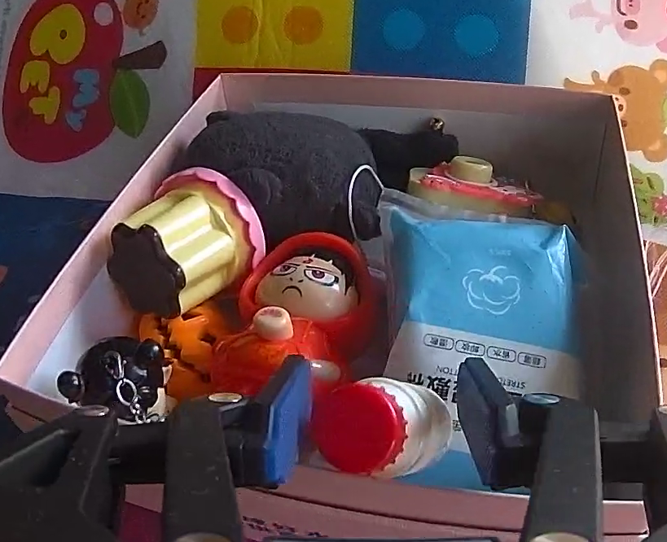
Operator: From the camera, how far is the point at (58, 17), in millimetres? Roughly is fine.
Robot: 376
Operator: From the camera, how far is the point at (381, 203), in millimetres? Roughly is fine.
Robot: 241
Operator: From the camera, how far is the point at (581, 63), in millimetres? Roughly is fine.
Robot: 303
